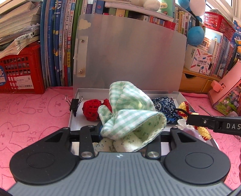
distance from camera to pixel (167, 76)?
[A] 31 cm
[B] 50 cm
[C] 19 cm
A
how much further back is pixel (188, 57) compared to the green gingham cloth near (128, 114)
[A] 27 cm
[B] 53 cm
A
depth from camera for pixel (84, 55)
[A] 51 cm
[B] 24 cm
B
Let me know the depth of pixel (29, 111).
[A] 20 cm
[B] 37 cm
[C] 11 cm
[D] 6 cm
A
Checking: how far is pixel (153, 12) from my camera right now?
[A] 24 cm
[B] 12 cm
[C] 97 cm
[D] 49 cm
A
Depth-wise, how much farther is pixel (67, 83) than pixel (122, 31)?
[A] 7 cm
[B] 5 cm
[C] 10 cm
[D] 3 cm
B
